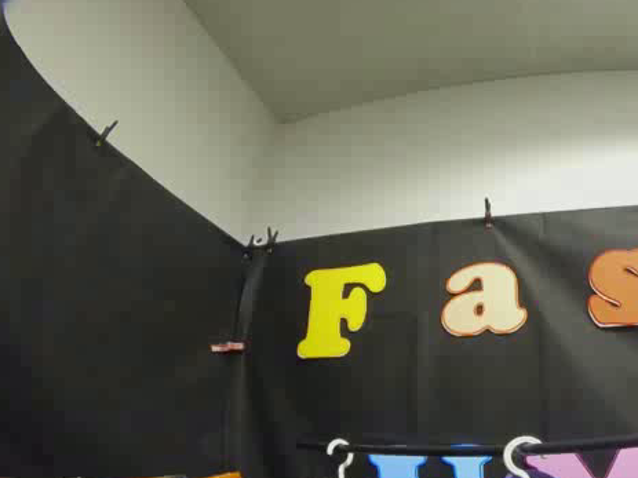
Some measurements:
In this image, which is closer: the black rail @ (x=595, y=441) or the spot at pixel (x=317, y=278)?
The black rail @ (x=595, y=441), it seems.
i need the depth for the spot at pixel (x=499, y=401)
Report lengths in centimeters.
Looks like 93.2 centimeters.
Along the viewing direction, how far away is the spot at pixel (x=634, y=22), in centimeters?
About 150.4 centimeters from the camera.
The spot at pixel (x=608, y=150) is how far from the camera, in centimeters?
Approximately 151.6 centimeters.
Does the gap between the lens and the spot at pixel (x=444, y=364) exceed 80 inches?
Nope.
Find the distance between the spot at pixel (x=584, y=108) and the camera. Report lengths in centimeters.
I'd estimate 173.4 centimeters.
